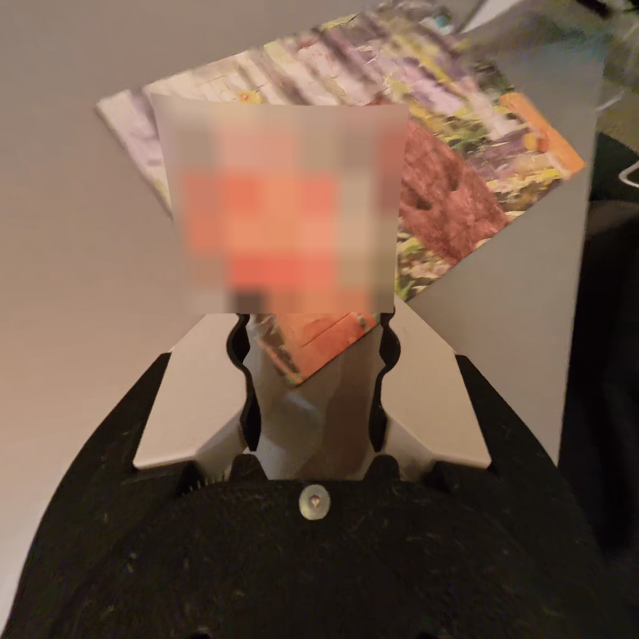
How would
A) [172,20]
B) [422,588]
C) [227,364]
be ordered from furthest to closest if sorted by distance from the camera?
[172,20]
[227,364]
[422,588]

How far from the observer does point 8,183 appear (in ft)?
0.495

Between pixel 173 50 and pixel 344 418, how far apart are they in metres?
0.273

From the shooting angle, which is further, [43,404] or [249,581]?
[43,404]

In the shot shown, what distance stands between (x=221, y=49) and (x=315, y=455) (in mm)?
282

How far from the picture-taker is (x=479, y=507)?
53mm

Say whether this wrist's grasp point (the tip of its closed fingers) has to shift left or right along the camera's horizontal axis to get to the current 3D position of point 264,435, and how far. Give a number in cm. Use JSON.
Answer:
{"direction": "left", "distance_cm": 2.9}

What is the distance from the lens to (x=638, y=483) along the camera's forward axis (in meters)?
0.149

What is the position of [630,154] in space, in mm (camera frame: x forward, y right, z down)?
(317, 368, -195)

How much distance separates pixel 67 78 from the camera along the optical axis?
17.1 cm

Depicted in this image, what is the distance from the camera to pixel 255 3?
0.210 m

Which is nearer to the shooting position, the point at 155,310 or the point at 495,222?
the point at 155,310

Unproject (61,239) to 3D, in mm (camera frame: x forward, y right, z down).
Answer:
(149, -143, -44)

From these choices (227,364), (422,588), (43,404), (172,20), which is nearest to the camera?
(422,588)

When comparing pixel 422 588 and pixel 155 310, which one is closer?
pixel 422 588

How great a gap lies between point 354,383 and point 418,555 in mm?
112

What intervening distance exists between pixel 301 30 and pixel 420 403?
0.947ft

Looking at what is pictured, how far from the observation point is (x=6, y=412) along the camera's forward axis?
0.418ft

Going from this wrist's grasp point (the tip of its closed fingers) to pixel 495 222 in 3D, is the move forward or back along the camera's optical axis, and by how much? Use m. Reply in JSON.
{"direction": "forward", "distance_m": 0.046}

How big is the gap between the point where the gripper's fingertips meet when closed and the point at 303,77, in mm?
174

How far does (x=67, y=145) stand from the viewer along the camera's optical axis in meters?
0.161

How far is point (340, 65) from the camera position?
0.209 m

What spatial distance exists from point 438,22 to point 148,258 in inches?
12.54

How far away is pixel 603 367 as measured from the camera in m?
0.175

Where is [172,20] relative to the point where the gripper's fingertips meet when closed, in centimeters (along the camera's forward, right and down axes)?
(4.1, -10.6, -20.2)

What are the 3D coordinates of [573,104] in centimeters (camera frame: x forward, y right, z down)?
(24.2, 23.0, -19.4)

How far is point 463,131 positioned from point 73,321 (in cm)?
29.6
